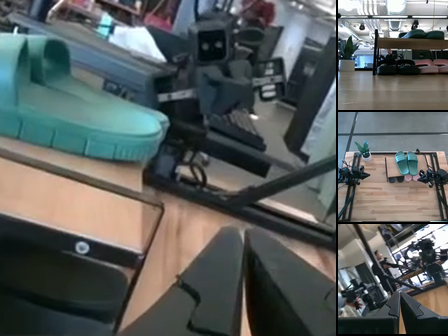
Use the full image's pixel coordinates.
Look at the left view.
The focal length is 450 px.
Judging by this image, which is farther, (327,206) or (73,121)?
(327,206)

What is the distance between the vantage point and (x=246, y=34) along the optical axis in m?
0.569

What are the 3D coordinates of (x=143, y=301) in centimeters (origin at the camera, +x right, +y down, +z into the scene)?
(-2.2, 12.4, 41.6)

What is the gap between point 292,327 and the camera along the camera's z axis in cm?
6.5

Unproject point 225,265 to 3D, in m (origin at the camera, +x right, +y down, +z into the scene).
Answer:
(0.011, 0.018, 0.082)

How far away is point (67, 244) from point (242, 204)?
518 mm

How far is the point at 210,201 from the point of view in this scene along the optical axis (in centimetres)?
68.9

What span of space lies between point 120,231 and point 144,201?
50 millimetres

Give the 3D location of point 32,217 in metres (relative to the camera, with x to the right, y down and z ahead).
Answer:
(-0.072, 0.026, 0.242)

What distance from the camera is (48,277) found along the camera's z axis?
14.01 inches

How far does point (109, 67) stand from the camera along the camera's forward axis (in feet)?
3.049

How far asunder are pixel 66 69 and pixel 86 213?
0.246 m

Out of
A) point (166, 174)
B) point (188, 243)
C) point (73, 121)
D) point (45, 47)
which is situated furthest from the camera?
point (166, 174)

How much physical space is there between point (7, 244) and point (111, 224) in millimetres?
146

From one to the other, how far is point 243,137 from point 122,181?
0.584 metres

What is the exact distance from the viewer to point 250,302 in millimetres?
90

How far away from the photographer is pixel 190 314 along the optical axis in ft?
0.209

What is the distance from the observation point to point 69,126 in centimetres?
33.7

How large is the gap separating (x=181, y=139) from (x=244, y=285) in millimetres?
623

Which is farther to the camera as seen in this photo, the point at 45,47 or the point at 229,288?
the point at 45,47

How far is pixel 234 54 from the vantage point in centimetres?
57.9

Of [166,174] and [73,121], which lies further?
[166,174]

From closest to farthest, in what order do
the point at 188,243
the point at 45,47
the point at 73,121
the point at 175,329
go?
the point at 175,329 → the point at 73,121 → the point at 45,47 → the point at 188,243
